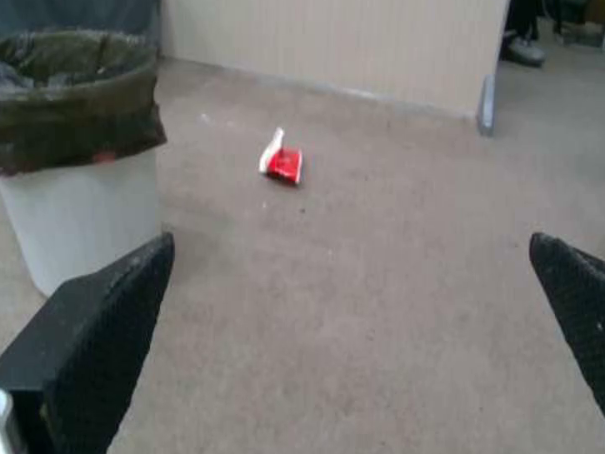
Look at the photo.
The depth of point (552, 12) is 112.5 inches.
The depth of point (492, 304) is 25.4 inches.
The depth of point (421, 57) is 53.9 inches.
